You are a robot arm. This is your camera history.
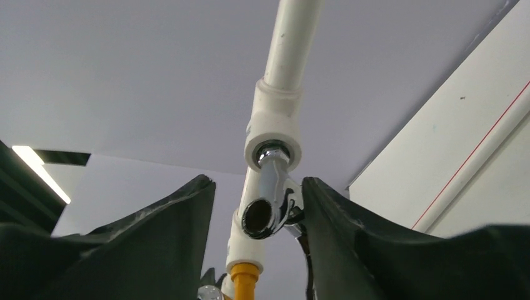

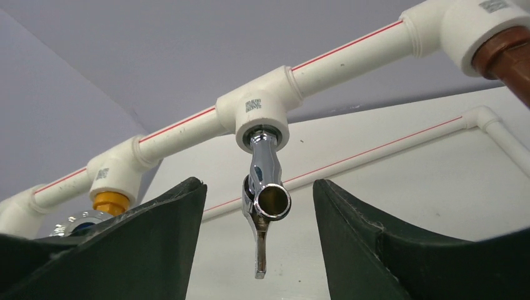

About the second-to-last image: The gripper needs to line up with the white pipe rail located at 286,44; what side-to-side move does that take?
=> right 1.6cm
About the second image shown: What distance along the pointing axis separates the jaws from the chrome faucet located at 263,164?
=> 1.7cm
